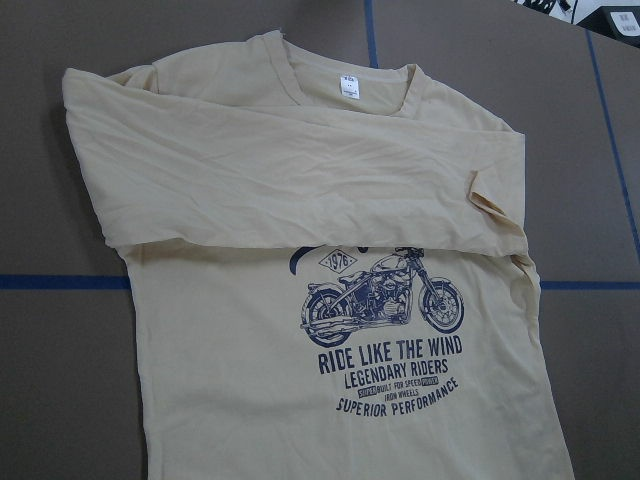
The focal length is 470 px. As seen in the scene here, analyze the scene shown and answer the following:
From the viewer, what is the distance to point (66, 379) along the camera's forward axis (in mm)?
310

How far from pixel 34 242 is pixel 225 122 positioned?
179 millimetres

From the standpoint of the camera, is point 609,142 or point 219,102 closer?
point 219,102

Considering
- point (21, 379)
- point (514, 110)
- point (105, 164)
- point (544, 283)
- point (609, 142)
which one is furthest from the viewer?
point (609, 142)

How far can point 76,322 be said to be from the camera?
0.32 metres

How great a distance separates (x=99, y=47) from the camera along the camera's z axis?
0.38 meters

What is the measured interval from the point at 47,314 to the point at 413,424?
303mm

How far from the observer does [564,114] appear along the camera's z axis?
0.63 meters

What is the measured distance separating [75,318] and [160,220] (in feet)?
0.30

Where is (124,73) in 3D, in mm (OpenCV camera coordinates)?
(-161, -139, 382)

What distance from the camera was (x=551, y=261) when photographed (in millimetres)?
547

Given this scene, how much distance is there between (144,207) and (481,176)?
36.7 cm

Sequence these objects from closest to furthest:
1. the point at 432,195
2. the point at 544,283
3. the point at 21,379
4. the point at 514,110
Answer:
the point at 21,379, the point at 432,195, the point at 544,283, the point at 514,110

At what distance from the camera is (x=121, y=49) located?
1.268 ft

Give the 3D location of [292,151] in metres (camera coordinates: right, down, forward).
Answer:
(-0.026, -0.085, 0.432)

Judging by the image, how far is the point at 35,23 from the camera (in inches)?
14.24

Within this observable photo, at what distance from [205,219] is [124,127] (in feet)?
0.32

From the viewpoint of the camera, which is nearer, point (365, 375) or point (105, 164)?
point (105, 164)

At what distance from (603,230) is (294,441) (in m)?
0.49

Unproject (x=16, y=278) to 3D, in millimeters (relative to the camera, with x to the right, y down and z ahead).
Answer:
(-205, 24, 312)

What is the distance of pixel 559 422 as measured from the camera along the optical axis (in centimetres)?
48.4

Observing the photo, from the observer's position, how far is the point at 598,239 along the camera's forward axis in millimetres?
594

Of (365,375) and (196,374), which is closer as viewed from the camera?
(196,374)
